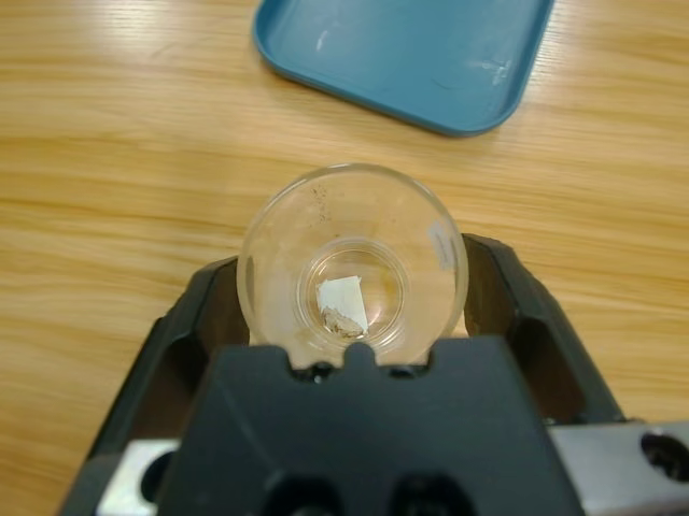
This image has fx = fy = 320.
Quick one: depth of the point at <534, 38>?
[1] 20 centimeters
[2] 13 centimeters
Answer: [1] 20 centimeters
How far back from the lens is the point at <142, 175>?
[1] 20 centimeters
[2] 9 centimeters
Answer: [1] 20 centimeters
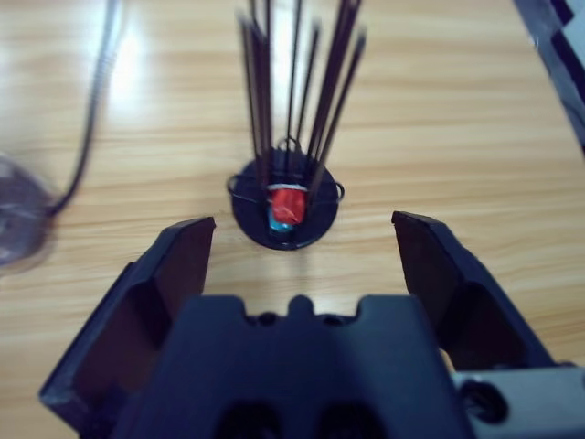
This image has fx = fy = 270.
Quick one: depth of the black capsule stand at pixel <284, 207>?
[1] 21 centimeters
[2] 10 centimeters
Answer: [1] 21 centimeters
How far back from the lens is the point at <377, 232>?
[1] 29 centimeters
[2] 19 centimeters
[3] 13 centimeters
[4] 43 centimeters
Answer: [1] 29 centimeters
